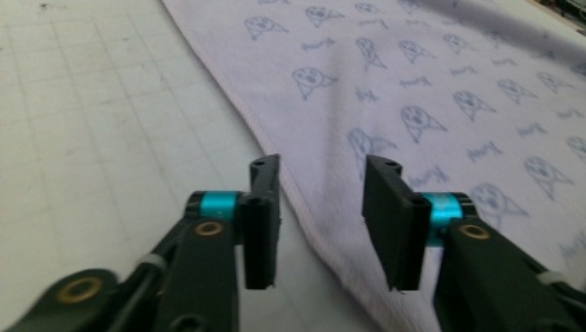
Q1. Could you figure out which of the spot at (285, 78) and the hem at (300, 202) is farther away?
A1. The spot at (285, 78)

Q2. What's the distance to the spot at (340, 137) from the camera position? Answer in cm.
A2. ~15.2 centimetres

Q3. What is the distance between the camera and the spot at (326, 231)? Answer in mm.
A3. ~106 millimetres

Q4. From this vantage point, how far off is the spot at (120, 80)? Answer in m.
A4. ~0.151 metres

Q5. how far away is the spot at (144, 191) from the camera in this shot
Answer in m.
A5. ~0.119 metres

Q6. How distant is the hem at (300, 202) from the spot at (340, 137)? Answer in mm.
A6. ~52 millimetres

